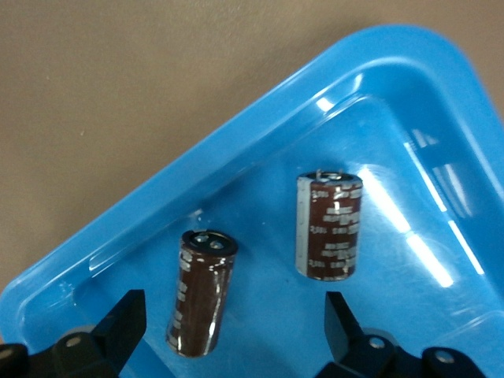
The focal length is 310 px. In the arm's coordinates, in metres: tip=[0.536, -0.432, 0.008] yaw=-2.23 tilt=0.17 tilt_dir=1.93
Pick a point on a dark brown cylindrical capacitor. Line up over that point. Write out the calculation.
Dark brown cylindrical capacitor: pixel (207, 251)
Where the gripper would land: (238, 294)
Offset right in the image ≈ -0.010 m
Offset up in the image ≈ 0.036 m
Image right, in the arm's axes = (cos(yaw), sin(yaw)) = (cos(-2.23), sin(-2.23)) = (-0.612, -0.790)
Image up, in the arm's axes = (-sin(yaw), cos(yaw)) = (0.790, -0.612)
Move = offset right × image right + offset up × image up = -0.010 × (-0.612, -0.790) + 0.036 × (0.790, -0.612) = (0.035, -0.014) m
Target = tip + move = (0.536, -0.432) + (0.035, -0.014) = (0.571, -0.446) m
Length of the move = √(0.035² + (-0.014)²) = 0.038 m
Already lined up (within 0.02 m)? 0.038 ≥ 0.02, so no
